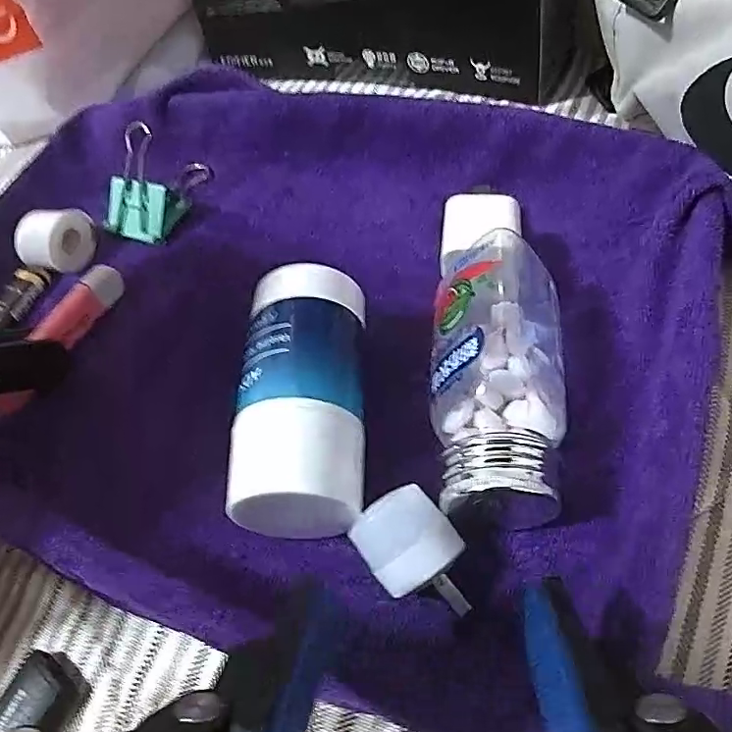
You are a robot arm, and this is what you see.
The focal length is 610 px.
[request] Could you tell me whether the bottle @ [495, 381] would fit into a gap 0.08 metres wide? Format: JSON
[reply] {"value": true}
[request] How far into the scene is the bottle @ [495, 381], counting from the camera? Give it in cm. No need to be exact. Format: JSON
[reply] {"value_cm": 15}
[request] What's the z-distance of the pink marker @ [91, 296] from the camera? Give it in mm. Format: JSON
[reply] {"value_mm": 213}
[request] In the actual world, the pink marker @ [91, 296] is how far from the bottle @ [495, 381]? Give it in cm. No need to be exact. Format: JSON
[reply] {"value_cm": 17}
